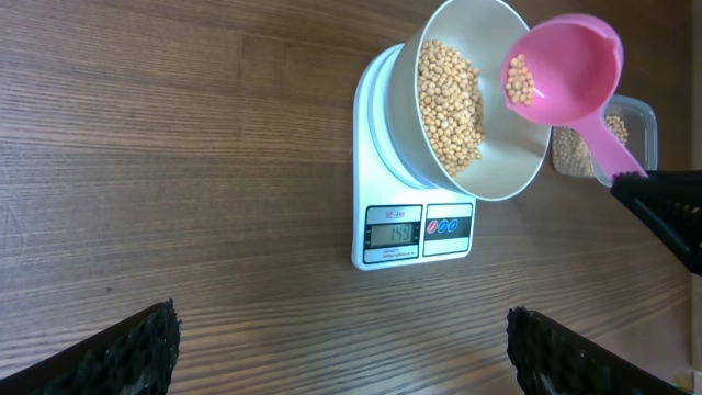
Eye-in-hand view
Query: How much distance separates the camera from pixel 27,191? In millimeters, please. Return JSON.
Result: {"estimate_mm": 223}
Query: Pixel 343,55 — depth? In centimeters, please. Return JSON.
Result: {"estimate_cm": 33.4}
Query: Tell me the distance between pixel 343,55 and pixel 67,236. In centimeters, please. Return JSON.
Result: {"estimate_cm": 26.1}
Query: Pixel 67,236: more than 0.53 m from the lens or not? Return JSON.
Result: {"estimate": false}
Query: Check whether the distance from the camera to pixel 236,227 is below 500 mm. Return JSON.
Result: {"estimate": true}
